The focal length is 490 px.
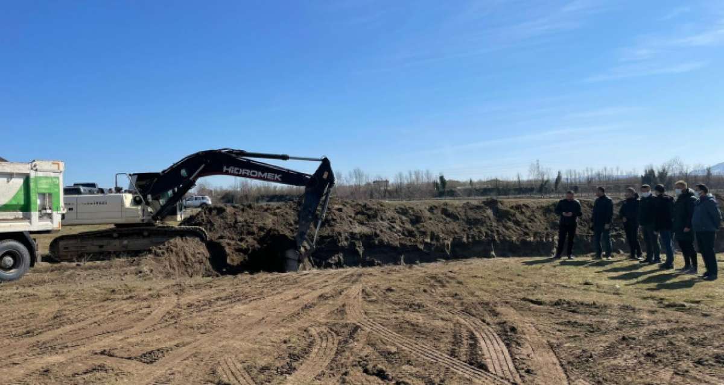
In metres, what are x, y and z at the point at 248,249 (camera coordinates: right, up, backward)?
(-3.38, -1.68, -14.55)

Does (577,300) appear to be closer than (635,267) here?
Yes

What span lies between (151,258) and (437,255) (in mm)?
9056

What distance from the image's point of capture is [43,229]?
1094 centimetres

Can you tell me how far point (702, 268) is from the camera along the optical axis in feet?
37.5

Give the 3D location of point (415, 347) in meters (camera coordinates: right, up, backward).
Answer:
(0.64, -1.85, -5.83)

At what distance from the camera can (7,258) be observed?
10.4m

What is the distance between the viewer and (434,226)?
17.5 m

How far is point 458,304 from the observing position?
26.6ft

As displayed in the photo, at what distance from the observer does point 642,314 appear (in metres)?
7.14

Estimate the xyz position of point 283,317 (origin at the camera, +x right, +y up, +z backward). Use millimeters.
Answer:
(-1199, -1901, -7461)

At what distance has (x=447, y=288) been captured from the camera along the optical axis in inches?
378

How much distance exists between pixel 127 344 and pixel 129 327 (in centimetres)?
93

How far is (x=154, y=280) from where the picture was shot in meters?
10.9

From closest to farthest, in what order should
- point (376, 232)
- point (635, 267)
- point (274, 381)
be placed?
point (274, 381)
point (635, 267)
point (376, 232)

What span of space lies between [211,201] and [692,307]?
45.0m

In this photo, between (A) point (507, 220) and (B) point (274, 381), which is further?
(A) point (507, 220)

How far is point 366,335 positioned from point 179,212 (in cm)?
916

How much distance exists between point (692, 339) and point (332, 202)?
12.8 meters

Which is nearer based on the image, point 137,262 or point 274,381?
point 274,381

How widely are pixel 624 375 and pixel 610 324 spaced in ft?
6.35

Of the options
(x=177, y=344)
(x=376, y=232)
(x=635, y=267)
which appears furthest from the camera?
(x=376, y=232)

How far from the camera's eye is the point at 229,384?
15.8 ft
